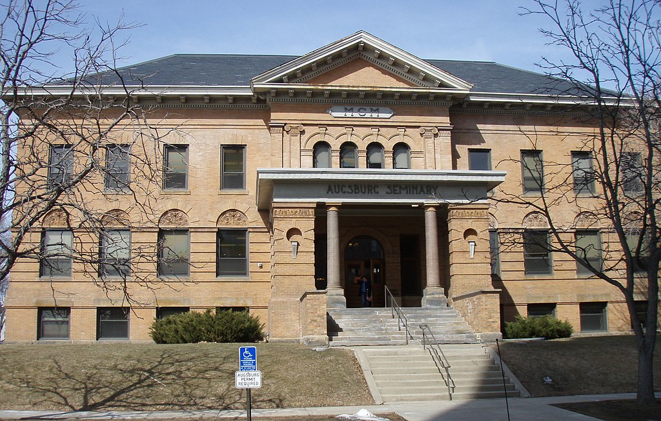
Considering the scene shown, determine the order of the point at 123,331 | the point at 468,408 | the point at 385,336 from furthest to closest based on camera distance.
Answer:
the point at 123,331 > the point at 385,336 > the point at 468,408

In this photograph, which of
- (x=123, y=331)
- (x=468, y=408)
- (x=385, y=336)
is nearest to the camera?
(x=468, y=408)

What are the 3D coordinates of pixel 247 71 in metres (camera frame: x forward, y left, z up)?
(32.81, 4.19, 7.05)

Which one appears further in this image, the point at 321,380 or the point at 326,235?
the point at 326,235

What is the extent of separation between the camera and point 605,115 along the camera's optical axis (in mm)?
17922

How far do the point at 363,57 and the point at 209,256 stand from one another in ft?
36.1

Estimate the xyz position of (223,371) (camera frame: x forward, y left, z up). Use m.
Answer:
(17.38, 2.86, -4.30)

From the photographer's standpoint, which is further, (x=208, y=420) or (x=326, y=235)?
(x=326, y=235)

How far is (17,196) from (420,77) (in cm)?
1903

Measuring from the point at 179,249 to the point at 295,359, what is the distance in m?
11.6

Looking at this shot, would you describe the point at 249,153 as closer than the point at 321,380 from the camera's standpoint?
No

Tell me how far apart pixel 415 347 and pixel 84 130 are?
14.3 m

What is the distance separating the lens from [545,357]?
1983cm

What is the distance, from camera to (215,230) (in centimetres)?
2834

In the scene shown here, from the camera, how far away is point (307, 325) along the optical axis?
21281 mm

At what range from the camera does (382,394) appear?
17.0m

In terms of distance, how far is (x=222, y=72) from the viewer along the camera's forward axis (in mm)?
32344

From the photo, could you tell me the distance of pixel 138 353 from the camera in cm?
1877

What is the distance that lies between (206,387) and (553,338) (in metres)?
14.3

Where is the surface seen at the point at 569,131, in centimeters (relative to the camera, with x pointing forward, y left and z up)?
(3061, -1125, 375)

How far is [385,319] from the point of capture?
76.9 feet

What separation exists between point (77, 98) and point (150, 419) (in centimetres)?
1582

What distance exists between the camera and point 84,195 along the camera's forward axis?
2830 cm
